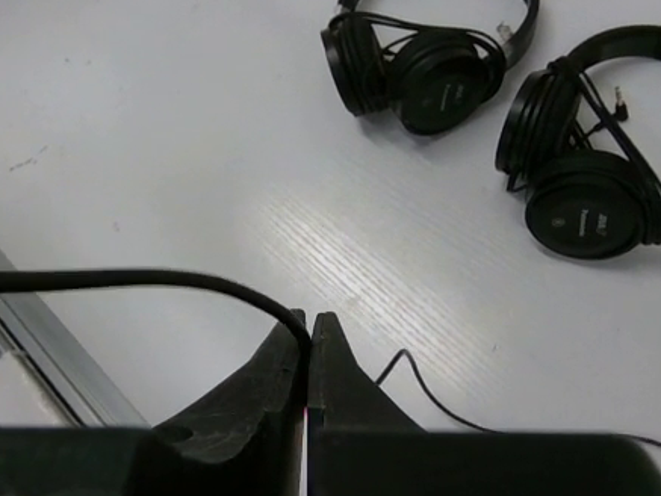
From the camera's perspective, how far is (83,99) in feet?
1.740

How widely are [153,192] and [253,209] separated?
0.090m

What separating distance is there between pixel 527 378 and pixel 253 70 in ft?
1.046

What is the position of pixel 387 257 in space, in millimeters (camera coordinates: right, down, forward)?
(39, 7, 409)

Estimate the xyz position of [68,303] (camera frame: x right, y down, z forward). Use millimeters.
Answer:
(-207, 44, 468)

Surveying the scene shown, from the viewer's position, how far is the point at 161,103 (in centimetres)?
50.5

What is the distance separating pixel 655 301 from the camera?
0.356 metres

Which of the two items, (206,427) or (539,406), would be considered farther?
(539,406)

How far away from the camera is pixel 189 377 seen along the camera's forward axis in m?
0.421

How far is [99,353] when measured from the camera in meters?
0.446

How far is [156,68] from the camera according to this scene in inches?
20.42

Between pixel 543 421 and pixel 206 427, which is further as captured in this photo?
pixel 543 421

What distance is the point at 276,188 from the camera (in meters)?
0.450

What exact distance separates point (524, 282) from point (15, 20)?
545 mm

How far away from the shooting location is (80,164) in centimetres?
50.8

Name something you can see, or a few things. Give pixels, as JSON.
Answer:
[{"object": "thin black cable", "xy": [64, 280]}]

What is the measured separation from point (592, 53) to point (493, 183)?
0.341 feet

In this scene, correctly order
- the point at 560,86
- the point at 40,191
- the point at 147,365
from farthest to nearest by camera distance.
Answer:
the point at 40,191, the point at 147,365, the point at 560,86
